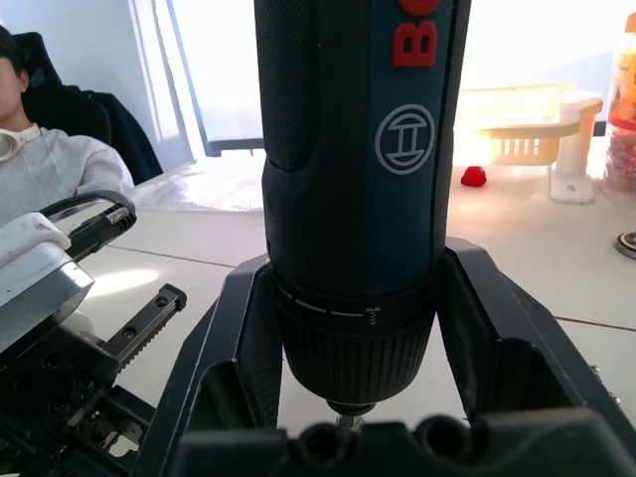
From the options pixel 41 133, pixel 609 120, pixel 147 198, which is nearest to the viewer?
pixel 609 120

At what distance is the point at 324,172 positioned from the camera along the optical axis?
2.63 inches

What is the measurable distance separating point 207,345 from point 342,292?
2.7 centimetres

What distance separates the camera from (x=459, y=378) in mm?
77

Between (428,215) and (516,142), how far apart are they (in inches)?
17.23

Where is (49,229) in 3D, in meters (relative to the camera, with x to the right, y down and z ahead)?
(-0.075, -0.003, 0.103)

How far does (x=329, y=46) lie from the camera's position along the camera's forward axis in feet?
0.195

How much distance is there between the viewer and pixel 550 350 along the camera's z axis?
61 millimetres

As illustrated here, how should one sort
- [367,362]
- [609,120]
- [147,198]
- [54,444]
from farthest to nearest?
[147,198] → [609,120] → [54,444] → [367,362]

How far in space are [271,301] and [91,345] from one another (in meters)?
0.089

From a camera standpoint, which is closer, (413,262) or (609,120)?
(413,262)

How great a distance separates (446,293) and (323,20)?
0.058m

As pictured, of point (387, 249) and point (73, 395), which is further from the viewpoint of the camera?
point (73, 395)

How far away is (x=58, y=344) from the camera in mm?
129

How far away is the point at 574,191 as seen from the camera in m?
0.437

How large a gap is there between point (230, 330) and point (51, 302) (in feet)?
0.207

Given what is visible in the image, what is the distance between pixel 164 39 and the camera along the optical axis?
1039mm

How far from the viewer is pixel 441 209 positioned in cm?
7.6

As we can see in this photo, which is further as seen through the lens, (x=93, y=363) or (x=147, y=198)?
(x=147, y=198)

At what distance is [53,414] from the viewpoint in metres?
0.121

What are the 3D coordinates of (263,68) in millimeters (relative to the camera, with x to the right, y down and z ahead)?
(-10, -31, 68)

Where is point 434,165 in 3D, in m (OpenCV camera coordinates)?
(0.021, -0.014, 0.070)
